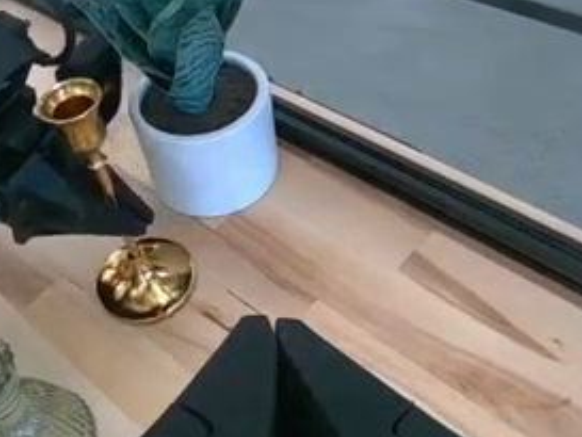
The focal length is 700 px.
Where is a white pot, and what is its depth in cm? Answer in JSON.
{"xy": [214, 169], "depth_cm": 46.7}
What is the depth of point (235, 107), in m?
0.459
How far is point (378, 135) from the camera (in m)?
0.502
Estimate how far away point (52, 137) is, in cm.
37.2
